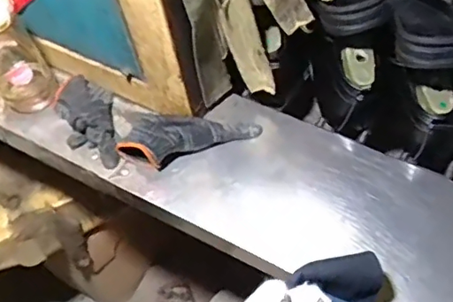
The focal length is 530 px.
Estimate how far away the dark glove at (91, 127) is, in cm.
75.0
